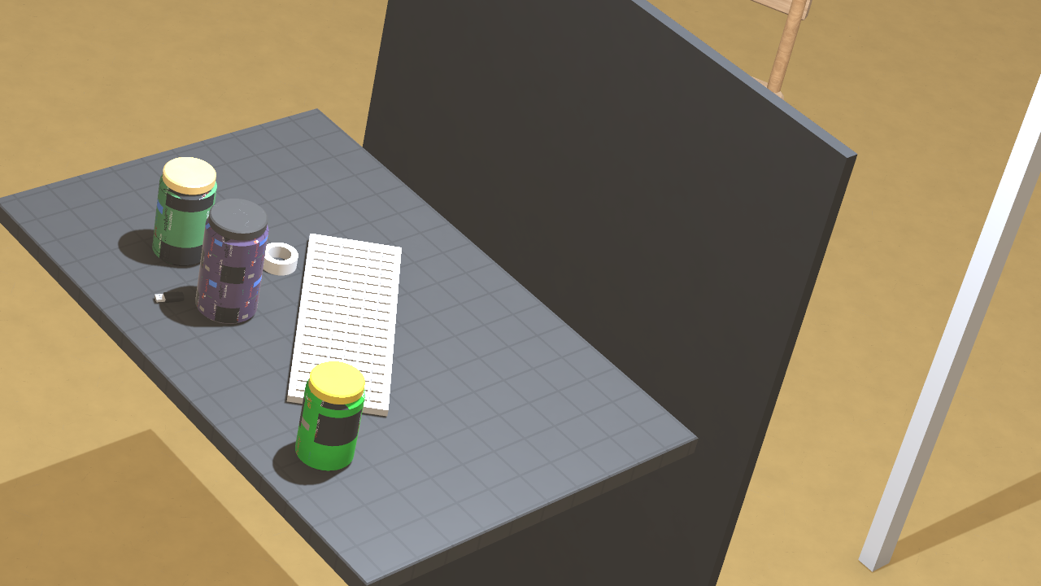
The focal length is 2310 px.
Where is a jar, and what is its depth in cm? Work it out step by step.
Pixel: (232, 261)
Endpoints: (223, 322), (240, 200)
Size in pixels = √((240 − 223)² + (322 − 200)²) = 123 px
Actual size ≈ 16.5 cm
Depth = focal length × actual size / size in pixels = 2310 × 16.5 / 123 = 309.9 cm
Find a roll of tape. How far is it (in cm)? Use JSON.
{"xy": [283, 253], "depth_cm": 319.6}
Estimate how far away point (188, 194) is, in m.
3.07
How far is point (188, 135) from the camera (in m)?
4.95
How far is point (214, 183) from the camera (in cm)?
309.2
